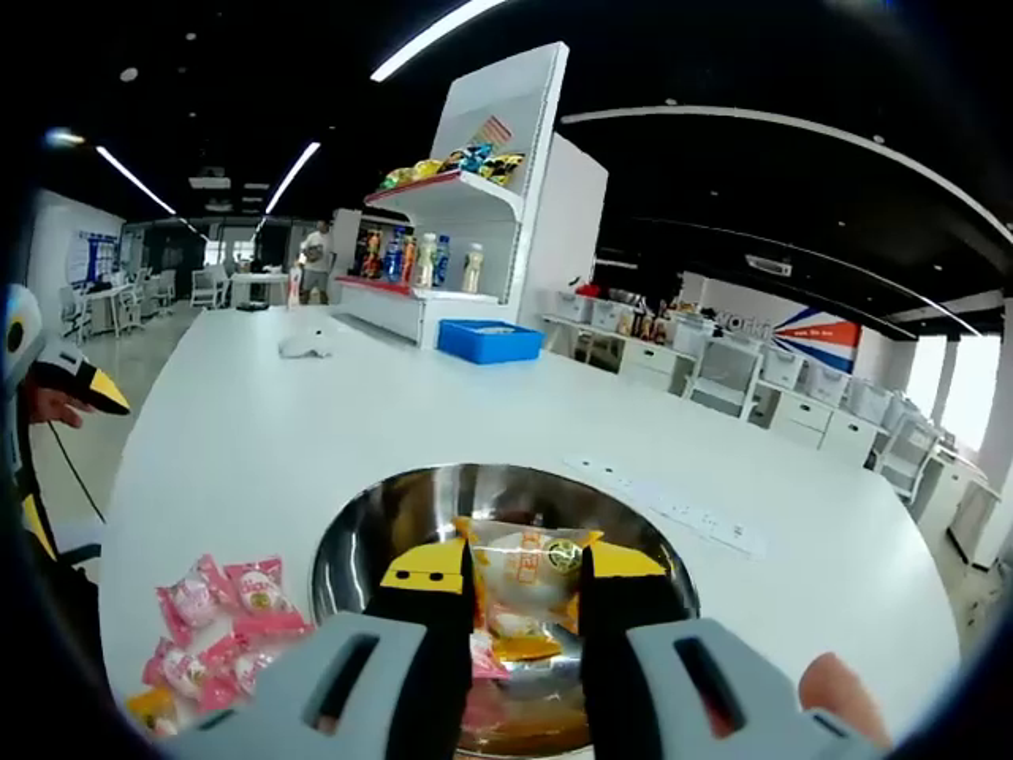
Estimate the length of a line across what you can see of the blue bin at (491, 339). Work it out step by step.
Actual span ≈ 31.6 cm
Edges: (437, 340), (541, 344)
Span in the image = sqrt((541 - 437)^2 + (344 - 340)^2) = 104 px
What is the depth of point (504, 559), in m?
0.094
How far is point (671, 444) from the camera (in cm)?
55.7
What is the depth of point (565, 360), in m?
1.116
